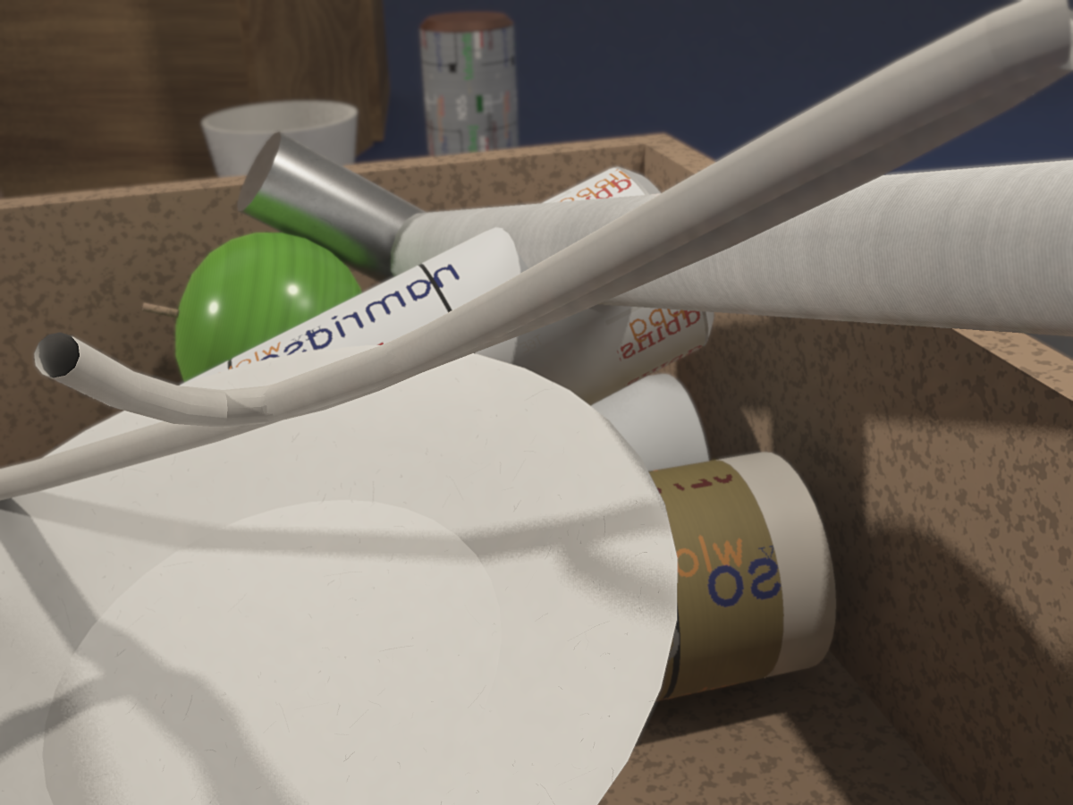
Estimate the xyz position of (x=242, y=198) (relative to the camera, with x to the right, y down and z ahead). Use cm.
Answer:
(-8.9, -6.2, 36.0)

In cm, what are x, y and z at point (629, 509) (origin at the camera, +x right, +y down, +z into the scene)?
(1.8, 2.0, 22.8)

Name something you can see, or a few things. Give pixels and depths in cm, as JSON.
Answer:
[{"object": "hammer", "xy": [796, 267], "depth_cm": 20.3}]

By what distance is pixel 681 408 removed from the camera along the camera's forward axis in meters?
0.374

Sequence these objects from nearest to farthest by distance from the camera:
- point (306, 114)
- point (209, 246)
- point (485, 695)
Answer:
point (485, 695), point (209, 246), point (306, 114)

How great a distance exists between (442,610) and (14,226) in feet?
0.780

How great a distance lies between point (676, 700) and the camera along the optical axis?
0.334 meters

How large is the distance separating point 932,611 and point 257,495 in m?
0.166

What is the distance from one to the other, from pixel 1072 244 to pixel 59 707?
0.658ft

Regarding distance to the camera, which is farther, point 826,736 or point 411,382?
point 826,736

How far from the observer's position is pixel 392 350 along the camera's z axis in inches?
7.50

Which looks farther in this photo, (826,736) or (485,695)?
(826,736)

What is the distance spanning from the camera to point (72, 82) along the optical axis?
31.42 inches

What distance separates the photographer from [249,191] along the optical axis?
355 mm

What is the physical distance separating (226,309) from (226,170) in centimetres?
36.2

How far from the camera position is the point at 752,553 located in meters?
0.307

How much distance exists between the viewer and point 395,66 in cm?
133.2

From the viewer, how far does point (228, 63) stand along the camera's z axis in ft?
2.519
